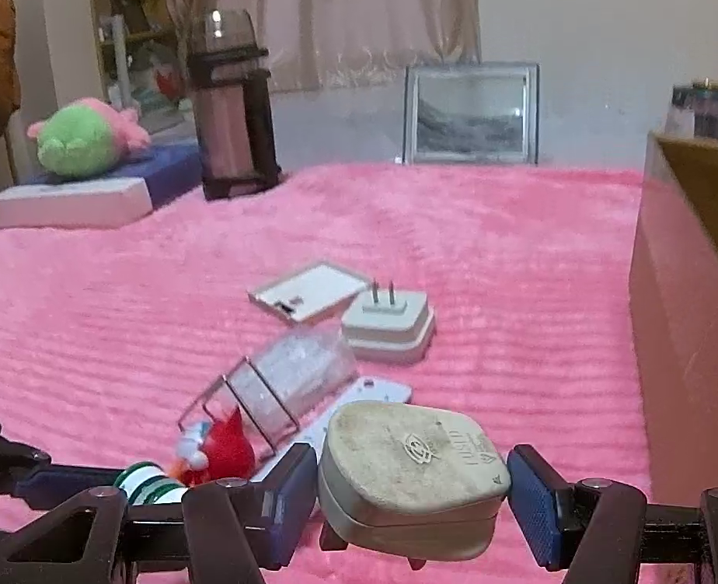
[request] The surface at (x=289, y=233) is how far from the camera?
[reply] approx. 67.0 cm
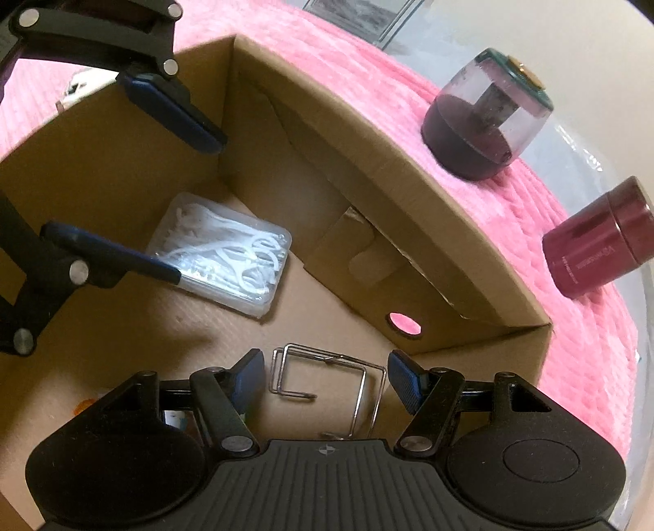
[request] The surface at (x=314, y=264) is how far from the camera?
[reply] approx. 20.9 cm
